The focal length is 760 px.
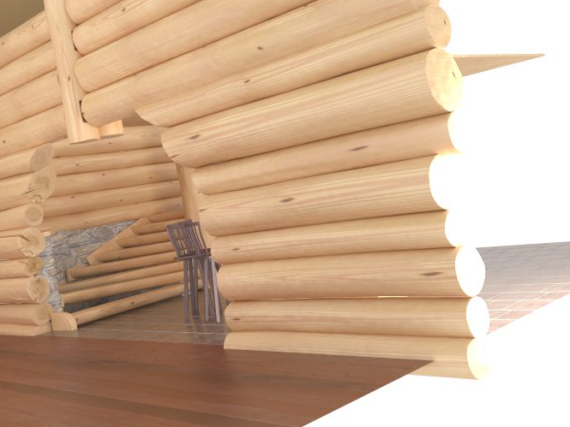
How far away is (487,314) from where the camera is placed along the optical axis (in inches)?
248

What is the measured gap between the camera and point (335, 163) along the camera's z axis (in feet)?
22.6

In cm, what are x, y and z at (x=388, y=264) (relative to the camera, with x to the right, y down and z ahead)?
(87, 43, 651)

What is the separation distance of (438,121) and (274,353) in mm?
2803

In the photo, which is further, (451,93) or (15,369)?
(15,369)

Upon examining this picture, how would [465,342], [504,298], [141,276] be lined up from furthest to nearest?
1. [141,276]
2. [504,298]
3. [465,342]

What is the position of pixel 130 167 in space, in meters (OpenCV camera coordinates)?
(-2.93, -0.88, 14.26)

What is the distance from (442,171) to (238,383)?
2.46m

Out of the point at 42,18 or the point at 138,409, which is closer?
the point at 138,409

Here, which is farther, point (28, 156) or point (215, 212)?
point (28, 156)

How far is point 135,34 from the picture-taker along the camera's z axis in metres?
8.54

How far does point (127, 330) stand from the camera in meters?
10.3

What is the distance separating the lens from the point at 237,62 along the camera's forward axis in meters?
7.45

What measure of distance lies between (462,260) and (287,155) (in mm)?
2029

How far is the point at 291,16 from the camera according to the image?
22.6 feet

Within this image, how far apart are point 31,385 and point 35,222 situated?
160 inches

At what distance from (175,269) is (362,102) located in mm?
7668

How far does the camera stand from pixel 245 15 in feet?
24.0

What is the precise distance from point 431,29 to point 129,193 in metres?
9.10

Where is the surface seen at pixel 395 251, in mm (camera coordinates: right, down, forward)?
(941, 320, 6577)

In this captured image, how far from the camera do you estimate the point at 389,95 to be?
244 inches

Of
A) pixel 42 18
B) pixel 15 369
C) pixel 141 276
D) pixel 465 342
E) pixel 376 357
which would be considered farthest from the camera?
pixel 141 276

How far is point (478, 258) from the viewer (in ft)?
20.6
